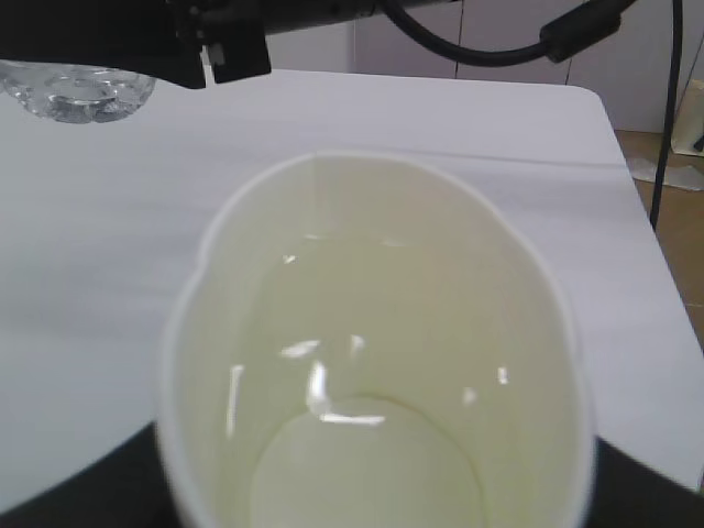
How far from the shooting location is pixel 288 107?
50.4 centimetres

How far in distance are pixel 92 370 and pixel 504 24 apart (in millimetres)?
1752

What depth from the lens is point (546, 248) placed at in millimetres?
327

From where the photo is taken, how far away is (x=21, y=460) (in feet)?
0.706

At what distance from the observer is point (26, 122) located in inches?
18.87

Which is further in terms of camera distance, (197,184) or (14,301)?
(197,184)

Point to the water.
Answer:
(363, 441)

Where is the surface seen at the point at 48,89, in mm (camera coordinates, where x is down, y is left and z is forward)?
(-63, 122, 220)

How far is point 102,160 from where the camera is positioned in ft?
1.380

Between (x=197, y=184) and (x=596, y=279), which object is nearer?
(x=596, y=279)

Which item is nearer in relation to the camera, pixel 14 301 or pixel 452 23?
pixel 14 301

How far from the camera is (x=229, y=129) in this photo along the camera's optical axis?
0.465 metres

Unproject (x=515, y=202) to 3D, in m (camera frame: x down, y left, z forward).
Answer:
(-0.029, -0.111, 0.368)

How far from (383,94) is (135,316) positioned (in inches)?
13.45

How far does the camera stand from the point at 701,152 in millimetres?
1742

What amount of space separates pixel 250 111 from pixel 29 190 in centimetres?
19.4

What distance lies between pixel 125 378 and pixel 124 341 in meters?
0.025

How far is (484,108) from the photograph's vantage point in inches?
19.66
